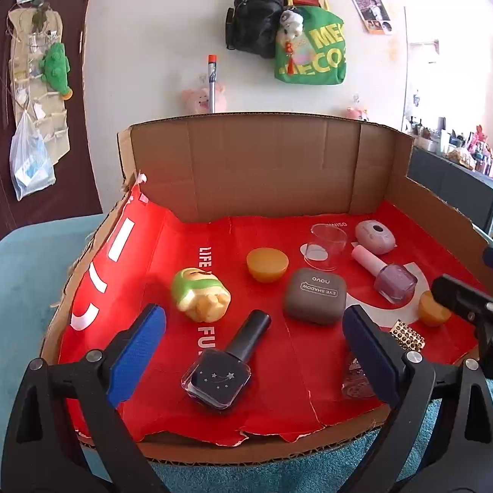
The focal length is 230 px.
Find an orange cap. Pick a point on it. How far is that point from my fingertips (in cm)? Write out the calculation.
Where the fingertips would meet: pixel (252, 303), depth ≈ 13.1 cm
Orange cap: pixel (267, 263), depth ≈ 20.5 cm
Forward = object depth − fingertip depth = 20.5 − 13.1 = 7.4 cm
Right of the fingertips ≈ 1.4 cm
Down from the fingertips ≈ -1.6 cm
Straight-line distance = √(forward² + right² + down²) = √(7.4² + 1.4² + (-1.6)²) = 7.7 cm
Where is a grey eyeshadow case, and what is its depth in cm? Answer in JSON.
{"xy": [315, 295], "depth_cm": 16.9}
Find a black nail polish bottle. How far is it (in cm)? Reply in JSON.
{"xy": [224, 364], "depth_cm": 12.4}
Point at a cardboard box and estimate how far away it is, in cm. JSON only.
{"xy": [266, 170], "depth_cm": 27.4}
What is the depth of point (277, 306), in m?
0.185
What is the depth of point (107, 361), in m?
0.063
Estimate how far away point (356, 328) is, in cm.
9.2
